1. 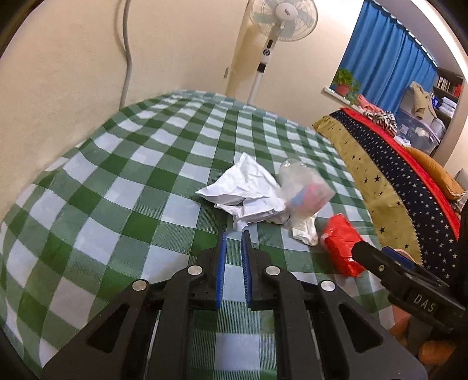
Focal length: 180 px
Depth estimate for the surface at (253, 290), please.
~67 millimeters

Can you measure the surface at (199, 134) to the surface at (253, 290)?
~257 millimeters

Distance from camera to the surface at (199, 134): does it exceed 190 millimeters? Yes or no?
yes

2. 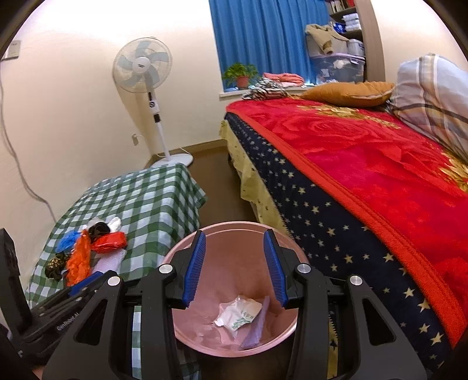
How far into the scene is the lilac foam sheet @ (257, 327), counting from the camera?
~335 millimeters

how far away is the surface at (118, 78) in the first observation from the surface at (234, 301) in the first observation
~335 millimeters

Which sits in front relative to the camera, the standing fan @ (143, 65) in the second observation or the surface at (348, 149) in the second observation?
the surface at (348, 149) in the second observation

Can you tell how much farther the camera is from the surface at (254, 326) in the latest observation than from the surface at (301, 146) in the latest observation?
~56 millimeters

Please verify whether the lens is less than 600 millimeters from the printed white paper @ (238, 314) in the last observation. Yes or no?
yes

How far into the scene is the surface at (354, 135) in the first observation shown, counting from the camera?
~677 millimeters

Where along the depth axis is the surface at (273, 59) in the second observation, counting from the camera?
~1762 millimeters

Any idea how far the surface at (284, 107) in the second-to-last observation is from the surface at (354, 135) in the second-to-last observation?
~829 millimeters

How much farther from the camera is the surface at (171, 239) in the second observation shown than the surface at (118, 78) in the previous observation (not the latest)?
149 millimeters

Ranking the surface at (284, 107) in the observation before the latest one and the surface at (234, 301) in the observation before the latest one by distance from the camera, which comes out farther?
the surface at (284, 107) in the observation before the latest one

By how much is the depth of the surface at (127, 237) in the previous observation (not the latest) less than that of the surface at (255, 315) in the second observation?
267 millimeters

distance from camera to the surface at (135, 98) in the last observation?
~1275 millimeters

